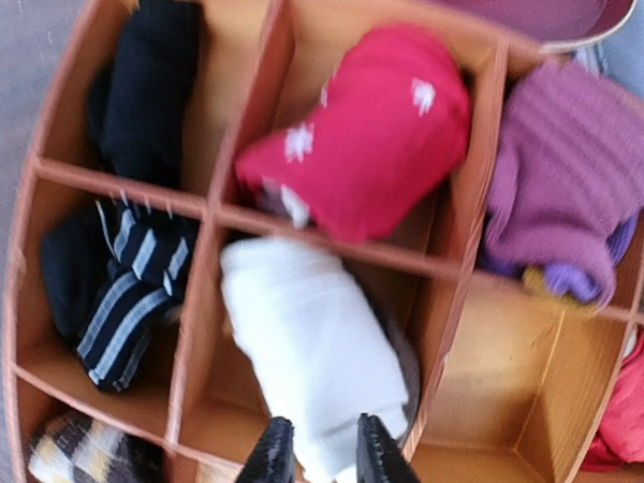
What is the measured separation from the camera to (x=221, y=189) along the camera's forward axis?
0.360 feet

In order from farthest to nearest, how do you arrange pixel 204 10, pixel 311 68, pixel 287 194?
pixel 311 68 > pixel 204 10 > pixel 287 194

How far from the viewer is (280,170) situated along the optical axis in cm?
9.5

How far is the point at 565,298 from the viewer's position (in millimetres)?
97

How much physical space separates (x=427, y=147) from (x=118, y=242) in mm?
110

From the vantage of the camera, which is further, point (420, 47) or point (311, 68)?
point (311, 68)

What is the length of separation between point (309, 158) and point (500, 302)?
116 mm

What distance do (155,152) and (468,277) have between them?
0.371ft

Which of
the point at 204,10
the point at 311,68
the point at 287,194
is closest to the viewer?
the point at 287,194

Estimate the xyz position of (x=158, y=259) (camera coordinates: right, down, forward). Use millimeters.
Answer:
(-55, 6, 114)

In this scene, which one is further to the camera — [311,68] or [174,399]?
[311,68]

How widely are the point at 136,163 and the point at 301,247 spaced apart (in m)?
0.06

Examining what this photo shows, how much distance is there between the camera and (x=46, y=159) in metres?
0.12

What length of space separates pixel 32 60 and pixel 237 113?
18.1 centimetres

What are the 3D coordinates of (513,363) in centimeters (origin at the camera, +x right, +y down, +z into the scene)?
(9.3, 6.0, 15.4)

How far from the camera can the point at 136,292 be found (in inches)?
4.69

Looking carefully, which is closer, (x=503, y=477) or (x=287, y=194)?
(x=287, y=194)

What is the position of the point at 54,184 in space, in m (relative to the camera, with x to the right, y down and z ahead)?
(-0.110, -0.023, 0.121)

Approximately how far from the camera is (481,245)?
0.11 meters

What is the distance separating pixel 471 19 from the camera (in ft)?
0.35

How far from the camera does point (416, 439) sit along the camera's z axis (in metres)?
0.11

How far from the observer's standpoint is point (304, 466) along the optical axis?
0.358 feet

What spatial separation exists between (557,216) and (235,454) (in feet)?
0.47
